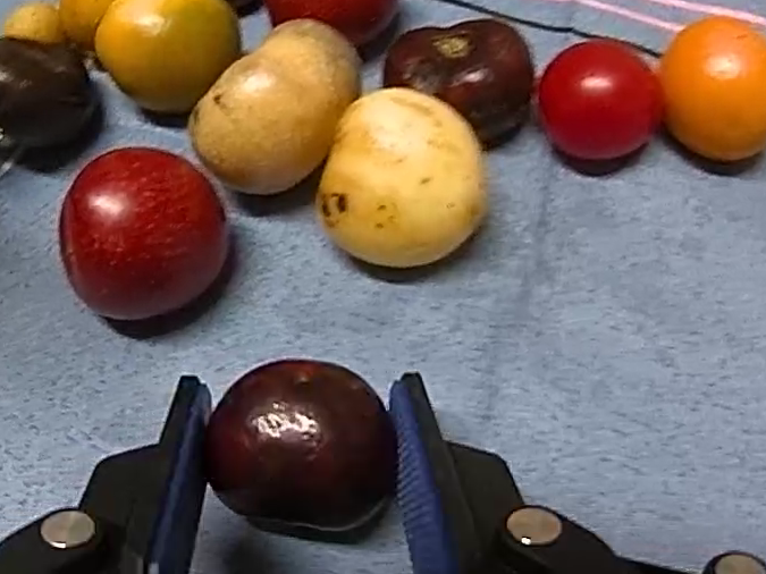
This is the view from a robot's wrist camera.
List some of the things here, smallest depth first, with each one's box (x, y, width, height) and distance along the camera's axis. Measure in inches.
yellow potato: [319, 87, 169, 181]; 5.5 in
yellow potato: [190, 20, 171, 175]; 6.0 in
red cherry tomato: [537, 39, 127, 122]; 6.2 in
yellow potato: [1, 2, 65, 43]; 8.4 in

